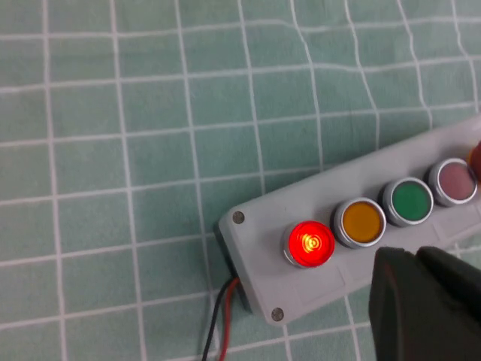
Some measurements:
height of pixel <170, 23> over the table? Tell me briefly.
Its height is 0.0 centimeters.

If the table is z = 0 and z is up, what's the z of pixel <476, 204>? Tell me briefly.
It's 6.2 centimeters up.

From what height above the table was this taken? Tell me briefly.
The camera is at 31.6 centimeters.

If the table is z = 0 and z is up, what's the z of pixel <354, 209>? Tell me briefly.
It's 7.7 centimeters up.

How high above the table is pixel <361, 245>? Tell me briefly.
It's 7.8 centimeters up.

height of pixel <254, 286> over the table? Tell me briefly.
It's 6.4 centimeters up.

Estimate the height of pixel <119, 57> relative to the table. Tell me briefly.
It's 0.0 centimeters up.

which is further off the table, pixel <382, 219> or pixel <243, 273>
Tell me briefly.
It's pixel <382, 219>.

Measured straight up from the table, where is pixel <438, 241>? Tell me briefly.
It's 6.4 centimeters up.

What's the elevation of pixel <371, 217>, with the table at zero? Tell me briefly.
It's 7.7 centimeters up.

